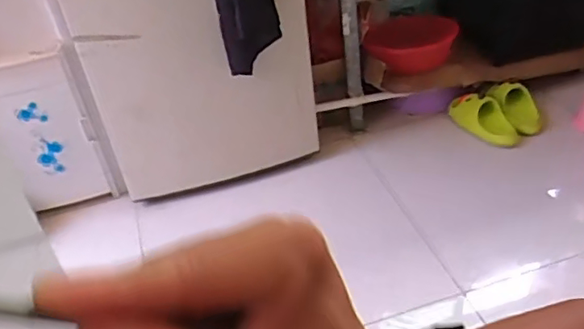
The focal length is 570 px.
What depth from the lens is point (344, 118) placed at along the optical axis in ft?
5.044

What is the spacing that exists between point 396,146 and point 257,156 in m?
0.363

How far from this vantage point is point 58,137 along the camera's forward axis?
128.3cm

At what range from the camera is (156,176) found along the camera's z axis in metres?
1.385

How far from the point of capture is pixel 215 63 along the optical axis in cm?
127.5

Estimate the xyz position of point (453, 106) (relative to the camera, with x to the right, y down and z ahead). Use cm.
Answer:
(42.2, -15.0, 149.9)

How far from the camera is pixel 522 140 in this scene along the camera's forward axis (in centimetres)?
142.8

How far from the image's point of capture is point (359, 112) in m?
1.541

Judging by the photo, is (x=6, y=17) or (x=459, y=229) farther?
(x=459, y=229)

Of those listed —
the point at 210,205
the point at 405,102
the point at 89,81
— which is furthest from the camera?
the point at 405,102

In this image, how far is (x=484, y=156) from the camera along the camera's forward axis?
4.692 ft

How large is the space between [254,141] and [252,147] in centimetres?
1.7

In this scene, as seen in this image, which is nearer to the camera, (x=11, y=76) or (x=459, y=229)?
(x=11, y=76)

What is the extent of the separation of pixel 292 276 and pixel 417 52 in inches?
50.85

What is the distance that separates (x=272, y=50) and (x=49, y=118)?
1.675 ft

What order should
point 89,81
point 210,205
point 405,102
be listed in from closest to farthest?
point 89,81 < point 210,205 < point 405,102

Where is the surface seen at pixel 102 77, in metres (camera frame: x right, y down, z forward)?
(-0.400, -0.184, 1.210)

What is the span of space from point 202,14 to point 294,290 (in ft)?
3.492

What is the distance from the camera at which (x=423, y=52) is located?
141.9 centimetres

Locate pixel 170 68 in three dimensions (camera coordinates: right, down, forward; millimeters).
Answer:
(-263, -207, 1244)

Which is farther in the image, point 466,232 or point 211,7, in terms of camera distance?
point 466,232

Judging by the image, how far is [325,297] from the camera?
201 millimetres

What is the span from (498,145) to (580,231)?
0.287m
